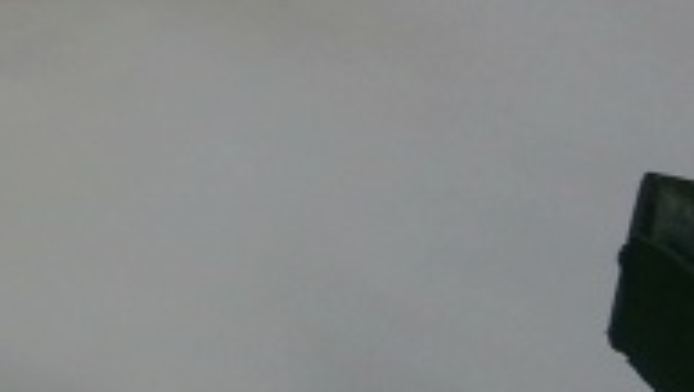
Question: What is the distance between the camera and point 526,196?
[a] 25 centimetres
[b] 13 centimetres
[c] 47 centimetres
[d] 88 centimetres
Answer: a

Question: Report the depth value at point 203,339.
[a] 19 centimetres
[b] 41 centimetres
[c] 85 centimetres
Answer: a

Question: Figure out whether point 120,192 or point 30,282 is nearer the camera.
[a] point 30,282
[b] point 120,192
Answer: a

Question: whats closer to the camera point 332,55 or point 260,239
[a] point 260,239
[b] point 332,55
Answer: a

